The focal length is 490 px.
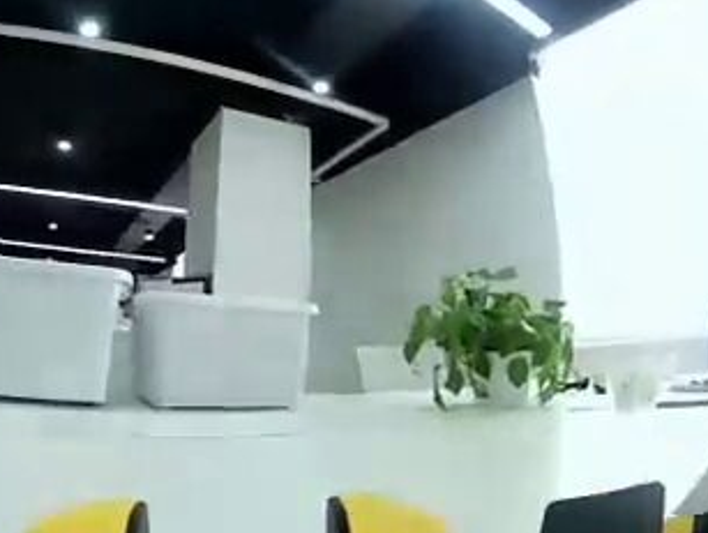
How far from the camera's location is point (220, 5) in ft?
8.572

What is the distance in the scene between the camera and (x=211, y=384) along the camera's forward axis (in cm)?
95.4

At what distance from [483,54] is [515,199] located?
1.144m

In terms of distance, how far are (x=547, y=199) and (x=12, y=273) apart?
2759 millimetres

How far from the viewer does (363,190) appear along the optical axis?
14.368 ft

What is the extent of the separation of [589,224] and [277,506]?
2615 millimetres

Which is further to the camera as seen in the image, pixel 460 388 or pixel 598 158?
pixel 598 158

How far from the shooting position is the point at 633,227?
2.286 meters

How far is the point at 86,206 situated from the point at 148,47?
9.372ft

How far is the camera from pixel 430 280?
3.548 m

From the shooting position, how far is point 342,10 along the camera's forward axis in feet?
9.132

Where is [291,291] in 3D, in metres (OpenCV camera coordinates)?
(-0.432, 0.177, 3.371)

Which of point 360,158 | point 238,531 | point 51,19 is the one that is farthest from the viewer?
point 360,158

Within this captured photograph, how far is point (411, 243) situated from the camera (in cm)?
375.7

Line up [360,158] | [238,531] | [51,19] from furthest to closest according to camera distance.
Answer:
1. [360,158]
2. [51,19]
3. [238,531]

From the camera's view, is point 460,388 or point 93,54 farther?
point 93,54

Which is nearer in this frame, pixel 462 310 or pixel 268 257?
pixel 462 310

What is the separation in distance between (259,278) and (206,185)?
0.813 meters

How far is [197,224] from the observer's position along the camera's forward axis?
11.469ft

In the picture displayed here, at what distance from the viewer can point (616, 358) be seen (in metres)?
2.208

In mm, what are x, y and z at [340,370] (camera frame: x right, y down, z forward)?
(-106, 915, 4258)

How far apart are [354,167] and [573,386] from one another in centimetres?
352.4

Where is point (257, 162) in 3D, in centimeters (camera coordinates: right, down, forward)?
(-68.4, -75.2, 340.9)
